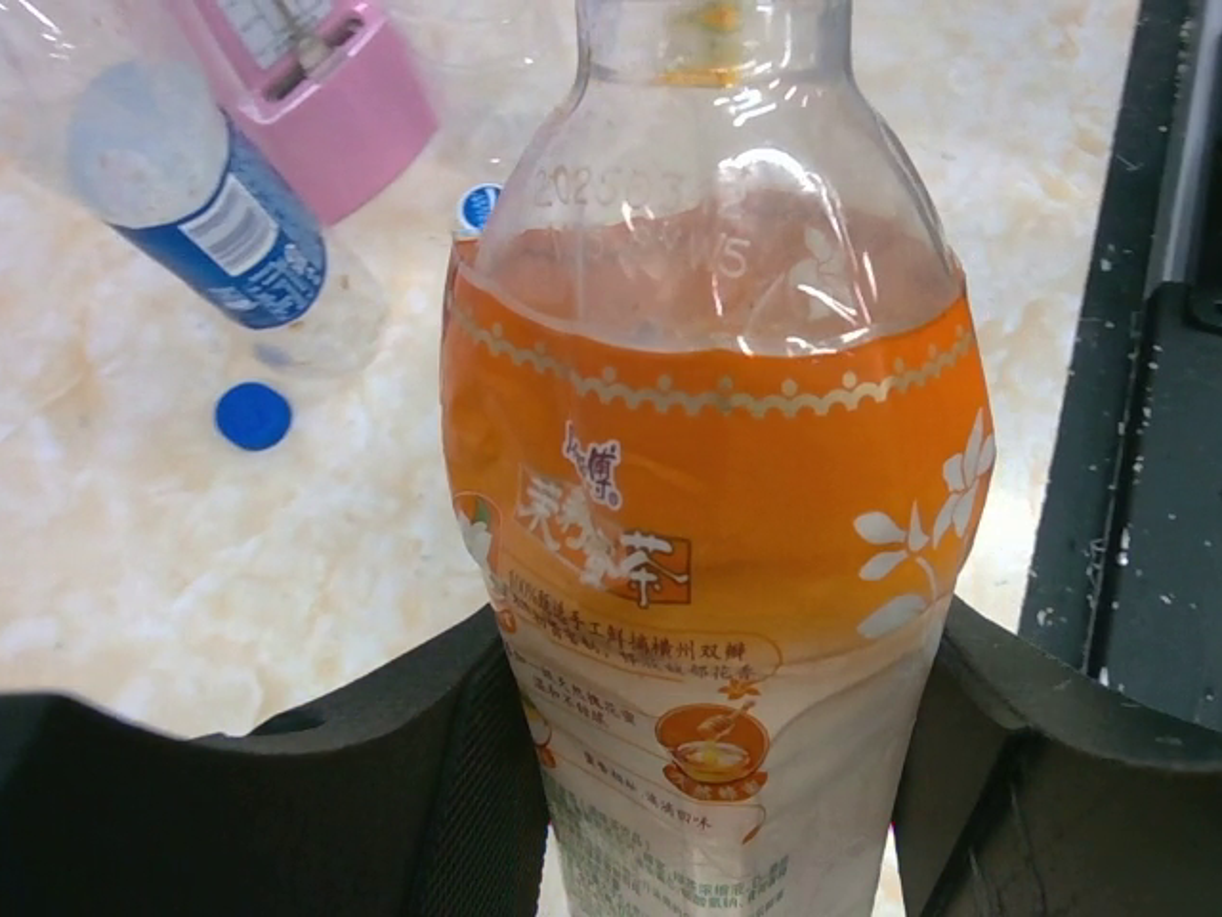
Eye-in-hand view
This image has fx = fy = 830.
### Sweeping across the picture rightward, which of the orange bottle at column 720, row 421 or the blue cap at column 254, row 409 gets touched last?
the orange bottle

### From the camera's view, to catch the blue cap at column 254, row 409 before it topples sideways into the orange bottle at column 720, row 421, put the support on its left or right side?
right

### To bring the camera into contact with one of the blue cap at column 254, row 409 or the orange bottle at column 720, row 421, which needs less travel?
the orange bottle

